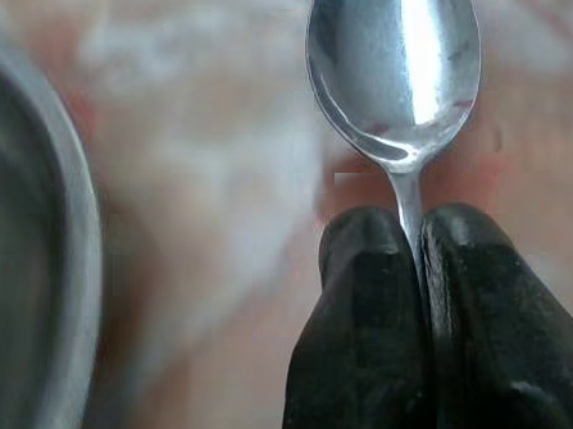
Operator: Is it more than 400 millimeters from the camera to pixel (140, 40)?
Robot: No.
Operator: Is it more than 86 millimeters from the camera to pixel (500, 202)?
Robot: Yes.
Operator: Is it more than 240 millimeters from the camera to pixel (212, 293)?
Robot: No.
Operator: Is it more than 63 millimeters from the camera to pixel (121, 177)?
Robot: Yes.
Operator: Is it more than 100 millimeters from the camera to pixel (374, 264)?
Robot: No.
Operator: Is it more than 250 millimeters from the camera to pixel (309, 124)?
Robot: No.
